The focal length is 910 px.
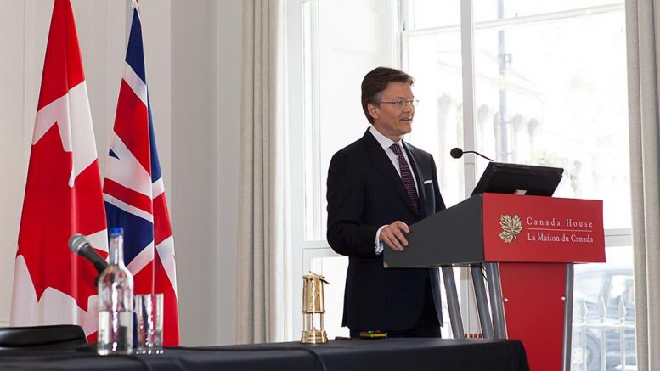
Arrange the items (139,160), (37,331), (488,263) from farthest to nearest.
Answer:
(139,160) > (488,263) > (37,331)

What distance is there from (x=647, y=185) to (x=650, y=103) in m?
0.39

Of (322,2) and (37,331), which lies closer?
(37,331)

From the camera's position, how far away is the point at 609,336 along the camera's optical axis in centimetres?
486

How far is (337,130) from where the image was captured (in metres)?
5.85

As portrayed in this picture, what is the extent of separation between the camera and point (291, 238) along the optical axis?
19.2 feet

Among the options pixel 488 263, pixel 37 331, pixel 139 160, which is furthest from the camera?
pixel 139 160

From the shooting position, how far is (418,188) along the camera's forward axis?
11.4 ft

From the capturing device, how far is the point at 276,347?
2045mm

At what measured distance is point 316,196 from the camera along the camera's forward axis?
586 cm

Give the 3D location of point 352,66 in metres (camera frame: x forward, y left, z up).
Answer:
(5.82, -0.15, 0.76)

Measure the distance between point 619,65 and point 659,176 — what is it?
0.89 meters

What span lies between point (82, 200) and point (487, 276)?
6.53 ft

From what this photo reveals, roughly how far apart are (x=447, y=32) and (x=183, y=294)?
2.30 meters

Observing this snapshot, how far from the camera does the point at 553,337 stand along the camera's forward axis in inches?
115

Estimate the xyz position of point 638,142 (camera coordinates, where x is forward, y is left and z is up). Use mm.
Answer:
(4371, -1481, 208)

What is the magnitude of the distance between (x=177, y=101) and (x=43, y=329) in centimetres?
349

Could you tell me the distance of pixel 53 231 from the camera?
388 cm

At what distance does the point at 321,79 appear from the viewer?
5883mm

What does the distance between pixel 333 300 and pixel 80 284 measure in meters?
1.99

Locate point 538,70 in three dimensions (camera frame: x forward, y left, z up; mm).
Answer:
(5234, -1197, 664)

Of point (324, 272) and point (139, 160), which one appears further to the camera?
point (324, 272)

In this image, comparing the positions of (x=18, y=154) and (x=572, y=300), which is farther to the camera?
(x=18, y=154)
